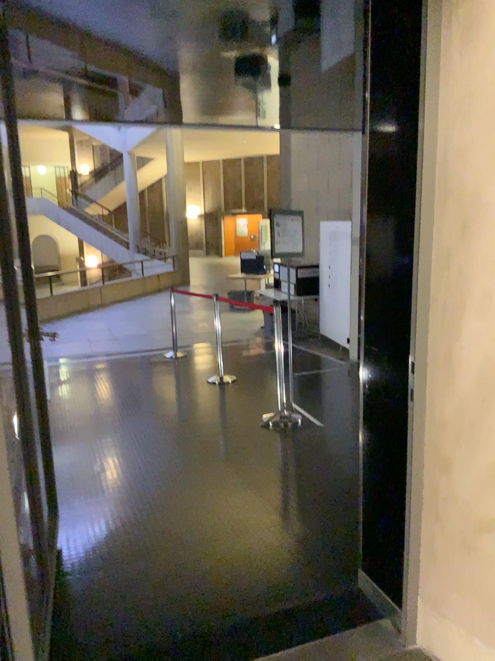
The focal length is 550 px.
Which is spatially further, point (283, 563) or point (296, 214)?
point (296, 214)

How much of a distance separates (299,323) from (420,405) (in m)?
2.85

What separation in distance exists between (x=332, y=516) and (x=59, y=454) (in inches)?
59.7

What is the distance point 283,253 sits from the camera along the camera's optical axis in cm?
462

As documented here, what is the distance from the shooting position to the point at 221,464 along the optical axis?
377 cm

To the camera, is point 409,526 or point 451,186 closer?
point 451,186

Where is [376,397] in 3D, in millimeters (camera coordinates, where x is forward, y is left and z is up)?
(2158, -514, -294)

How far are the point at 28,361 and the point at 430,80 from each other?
1.79 metres

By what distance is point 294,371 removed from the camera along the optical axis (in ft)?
15.4

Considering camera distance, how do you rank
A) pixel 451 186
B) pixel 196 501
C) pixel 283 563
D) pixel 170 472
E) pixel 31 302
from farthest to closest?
pixel 170 472
pixel 196 501
pixel 283 563
pixel 31 302
pixel 451 186

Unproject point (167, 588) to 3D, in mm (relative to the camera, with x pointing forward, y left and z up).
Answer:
(2402, 347, -1166)

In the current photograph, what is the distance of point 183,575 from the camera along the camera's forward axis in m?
2.49

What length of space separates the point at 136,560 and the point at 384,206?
6.45ft

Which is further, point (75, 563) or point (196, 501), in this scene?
point (196, 501)

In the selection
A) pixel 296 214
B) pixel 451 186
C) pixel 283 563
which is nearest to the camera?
pixel 451 186

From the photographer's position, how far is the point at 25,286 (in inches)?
84.5

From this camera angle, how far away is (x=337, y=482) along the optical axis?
3367 millimetres

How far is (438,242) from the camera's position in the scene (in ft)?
5.67

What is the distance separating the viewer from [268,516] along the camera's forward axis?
9.84 ft

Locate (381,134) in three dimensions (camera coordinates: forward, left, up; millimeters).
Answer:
(1943, -481, 671)

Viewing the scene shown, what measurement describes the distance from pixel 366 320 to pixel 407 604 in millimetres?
1082

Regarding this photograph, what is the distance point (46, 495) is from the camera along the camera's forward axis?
232 cm

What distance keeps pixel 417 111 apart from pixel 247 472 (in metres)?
2.59
